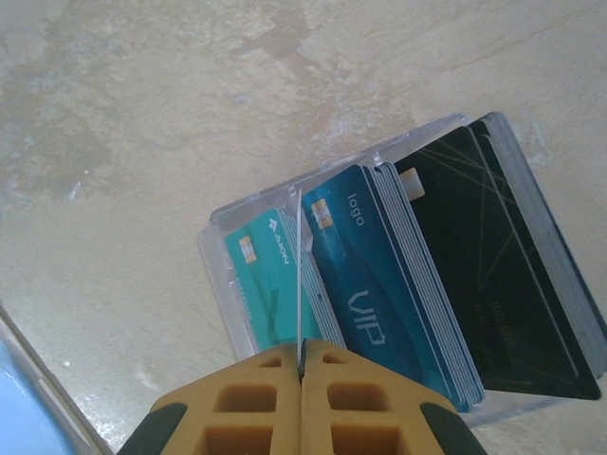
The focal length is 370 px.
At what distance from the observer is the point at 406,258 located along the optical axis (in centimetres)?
12.5

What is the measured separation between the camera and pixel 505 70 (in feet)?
0.661

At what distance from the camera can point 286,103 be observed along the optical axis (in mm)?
199

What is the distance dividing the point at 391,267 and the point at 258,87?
0.126 m

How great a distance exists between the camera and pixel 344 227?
0.139 meters

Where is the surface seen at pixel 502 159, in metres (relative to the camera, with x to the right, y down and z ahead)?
(0.062, -0.020, 0.115)

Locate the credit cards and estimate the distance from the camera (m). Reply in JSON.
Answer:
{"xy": [365, 284], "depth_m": 0.136}

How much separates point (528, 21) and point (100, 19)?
0.237m

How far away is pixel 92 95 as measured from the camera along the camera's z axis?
199 mm

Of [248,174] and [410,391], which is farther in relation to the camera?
[248,174]

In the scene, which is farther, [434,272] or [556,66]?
[556,66]

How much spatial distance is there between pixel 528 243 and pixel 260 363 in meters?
0.088

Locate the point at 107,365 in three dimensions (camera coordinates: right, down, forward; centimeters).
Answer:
(-9.5, 6.9, 18.1)

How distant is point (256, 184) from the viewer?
0.633ft

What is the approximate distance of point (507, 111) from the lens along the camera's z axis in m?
0.198

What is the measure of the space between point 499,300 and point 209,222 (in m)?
0.134

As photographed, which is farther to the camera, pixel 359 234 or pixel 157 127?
pixel 157 127

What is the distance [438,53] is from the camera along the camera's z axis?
20.3 cm

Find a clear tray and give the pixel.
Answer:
(216, 248)
